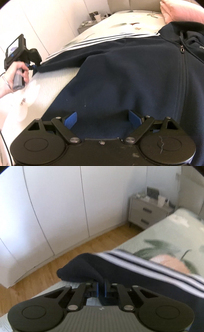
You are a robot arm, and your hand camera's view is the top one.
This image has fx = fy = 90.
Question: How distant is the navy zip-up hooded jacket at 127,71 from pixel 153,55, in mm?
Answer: That's roughly 87 mm.

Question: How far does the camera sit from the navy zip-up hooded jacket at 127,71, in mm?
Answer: It's about 186 mm away.

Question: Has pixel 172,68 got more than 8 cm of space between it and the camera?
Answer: Yes

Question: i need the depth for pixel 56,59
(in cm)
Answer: About 33.5 cm.

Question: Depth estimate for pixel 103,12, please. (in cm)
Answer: That's 109.4 cm.

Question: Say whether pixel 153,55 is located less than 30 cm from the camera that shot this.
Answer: Yes

